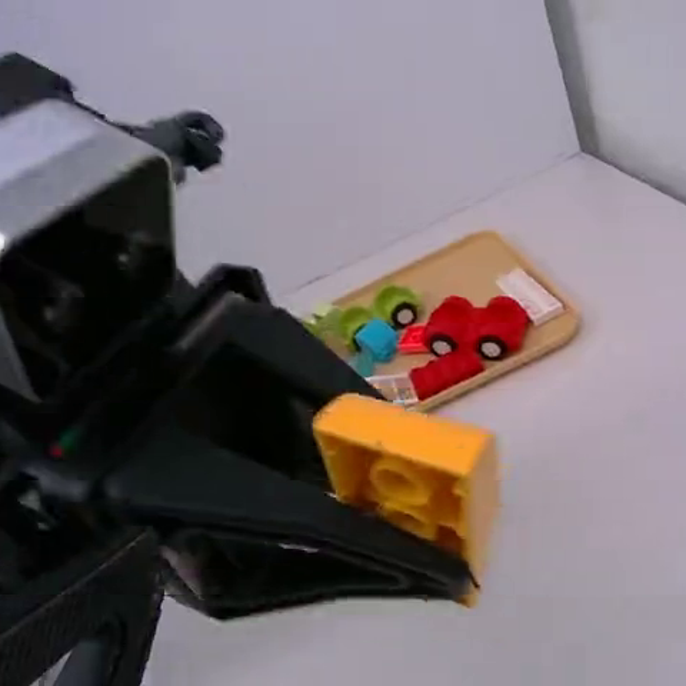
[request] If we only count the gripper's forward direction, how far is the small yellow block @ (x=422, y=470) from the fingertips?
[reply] 1.6 cm
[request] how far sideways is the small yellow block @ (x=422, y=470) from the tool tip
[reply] 0.2 cm left
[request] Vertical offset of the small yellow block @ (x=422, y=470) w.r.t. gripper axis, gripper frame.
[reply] 0.5 cm up
